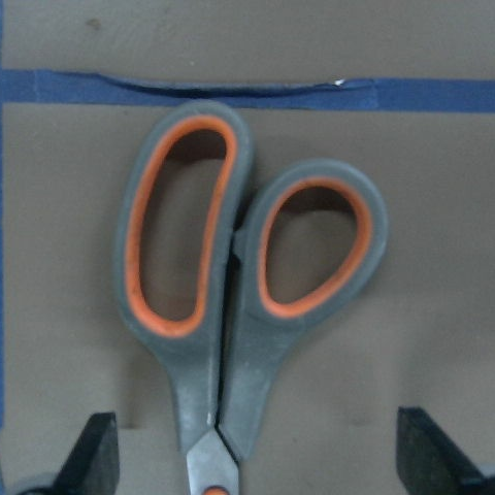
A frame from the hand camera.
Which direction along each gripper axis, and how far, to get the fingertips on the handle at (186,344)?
Left 0.021m, up 0.031m, back 0.016m
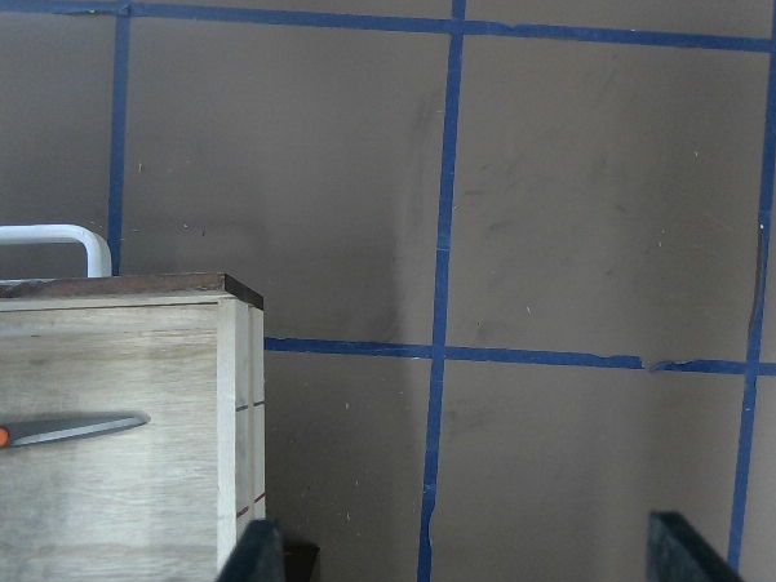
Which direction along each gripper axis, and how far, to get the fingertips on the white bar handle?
Left 0.224m, up 0.082m, forward 0.164m
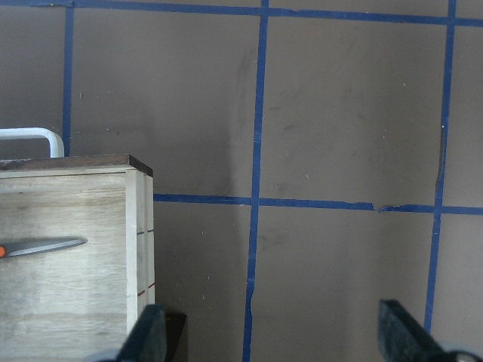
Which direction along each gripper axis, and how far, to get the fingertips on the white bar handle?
Left 0.228m, up 0.085m, forward 0.166m
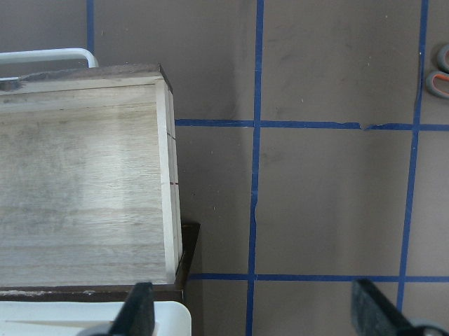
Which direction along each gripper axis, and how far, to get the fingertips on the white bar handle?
Left 0.182m, up 0.162m, forward 0.203m
